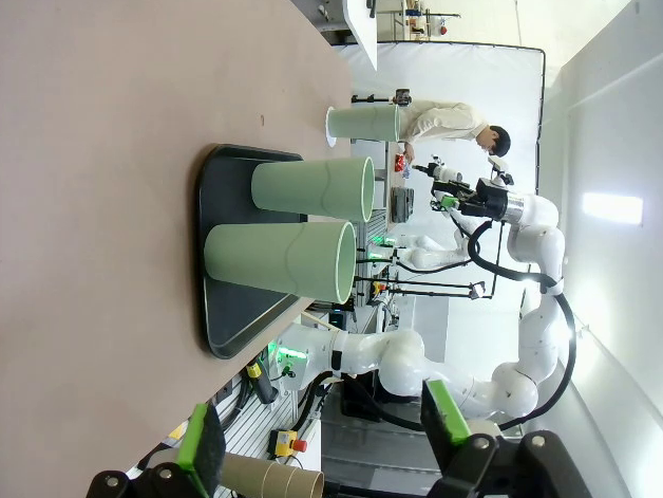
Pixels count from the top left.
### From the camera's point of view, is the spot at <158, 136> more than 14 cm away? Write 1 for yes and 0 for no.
1

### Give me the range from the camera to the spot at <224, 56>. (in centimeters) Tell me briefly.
That's 40.5 cm.

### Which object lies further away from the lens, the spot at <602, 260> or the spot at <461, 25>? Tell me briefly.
I think the spot at <461, 25>.

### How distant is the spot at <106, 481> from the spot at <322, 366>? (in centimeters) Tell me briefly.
That's roughly 86.8 cm.

